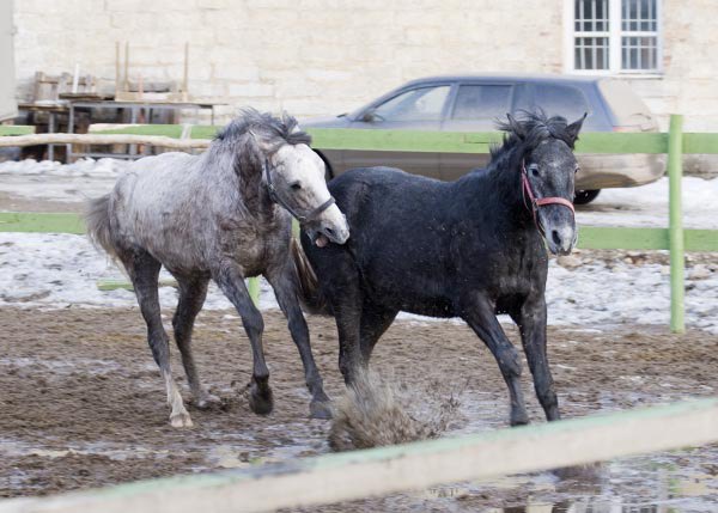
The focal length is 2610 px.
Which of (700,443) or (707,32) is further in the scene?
(707,32)

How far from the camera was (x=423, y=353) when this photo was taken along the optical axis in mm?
17137

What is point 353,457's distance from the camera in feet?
14.5

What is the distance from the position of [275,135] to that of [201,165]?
837mm

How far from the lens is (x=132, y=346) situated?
17.7 m

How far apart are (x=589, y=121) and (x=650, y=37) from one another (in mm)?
12356

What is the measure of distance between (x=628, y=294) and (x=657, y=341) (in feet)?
10.1

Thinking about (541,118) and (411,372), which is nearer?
(541,118)

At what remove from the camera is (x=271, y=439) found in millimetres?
12616

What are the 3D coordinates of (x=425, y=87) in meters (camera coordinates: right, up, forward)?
(0.83, 2.11, 32.71)

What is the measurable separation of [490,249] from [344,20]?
30.5 metres

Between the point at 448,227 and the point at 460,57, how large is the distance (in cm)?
2979

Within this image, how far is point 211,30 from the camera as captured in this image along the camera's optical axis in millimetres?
42550

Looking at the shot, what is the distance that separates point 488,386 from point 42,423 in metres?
3.00

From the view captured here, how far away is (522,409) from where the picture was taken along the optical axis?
11.7 m

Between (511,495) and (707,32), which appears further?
(707,32)

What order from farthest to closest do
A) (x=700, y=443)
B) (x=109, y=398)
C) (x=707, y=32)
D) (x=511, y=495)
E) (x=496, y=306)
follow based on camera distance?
(x=707, y=32) → (x=109, y=398) → (x=496, y=306) → (x=511, y=495) → (x=700, y=443)

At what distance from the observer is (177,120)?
4219 centimetres

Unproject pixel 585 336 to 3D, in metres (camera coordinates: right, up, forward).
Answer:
(1.60, -0.57, 18.43)

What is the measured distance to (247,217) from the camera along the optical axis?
42.1ft

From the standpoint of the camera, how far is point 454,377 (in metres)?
15.5

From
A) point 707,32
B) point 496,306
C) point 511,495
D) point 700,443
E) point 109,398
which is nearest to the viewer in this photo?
point 700,443

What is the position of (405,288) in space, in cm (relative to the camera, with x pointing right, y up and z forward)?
(23, -16, 1283)
